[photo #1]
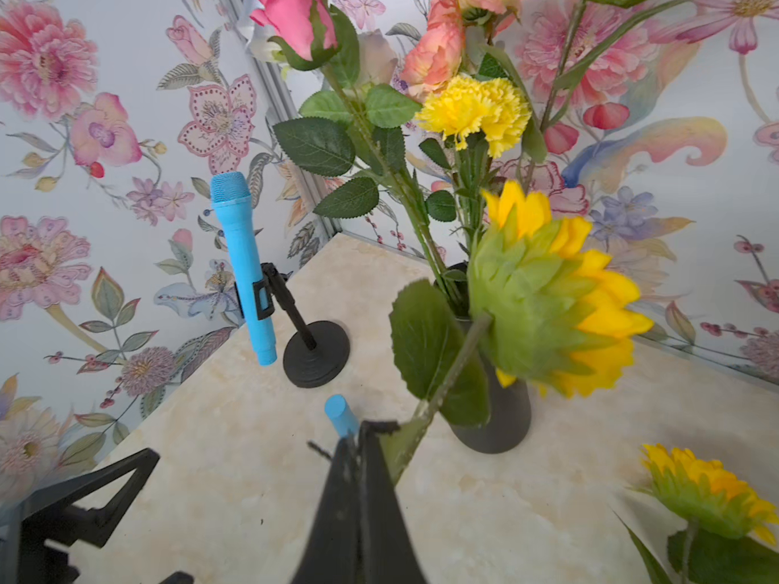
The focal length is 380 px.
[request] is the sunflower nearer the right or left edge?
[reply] right
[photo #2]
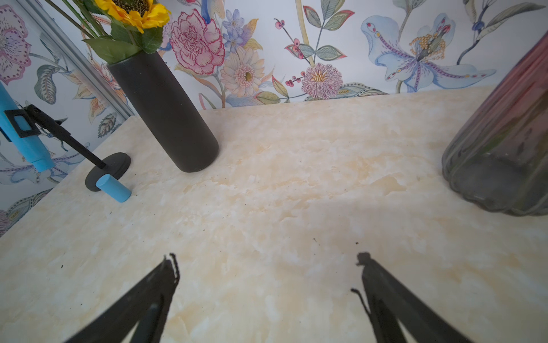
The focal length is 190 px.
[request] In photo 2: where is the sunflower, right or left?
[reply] left
